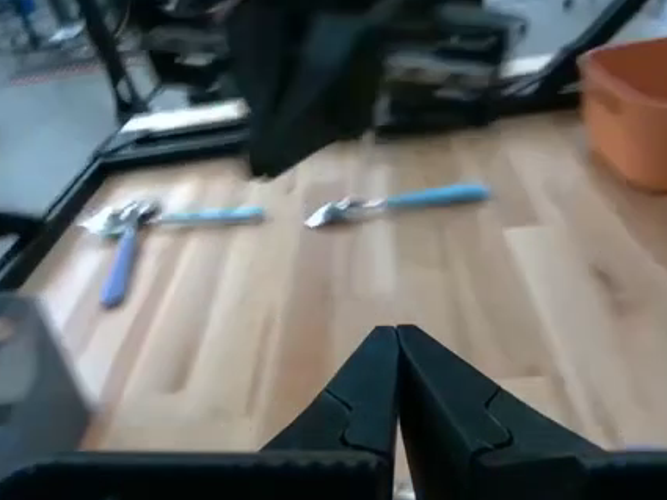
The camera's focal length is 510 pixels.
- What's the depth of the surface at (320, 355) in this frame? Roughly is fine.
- roughly 32cm
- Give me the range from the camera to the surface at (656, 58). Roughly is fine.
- roughly 46cm
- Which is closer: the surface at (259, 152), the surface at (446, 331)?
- the surface at (259, 152)
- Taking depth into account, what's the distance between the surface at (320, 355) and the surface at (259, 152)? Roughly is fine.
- roughly 16cm
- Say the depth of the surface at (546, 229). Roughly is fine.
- roughly 38cm
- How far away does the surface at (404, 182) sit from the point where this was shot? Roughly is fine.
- roughly 48cm
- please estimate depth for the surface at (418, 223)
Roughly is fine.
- roughly 42cm
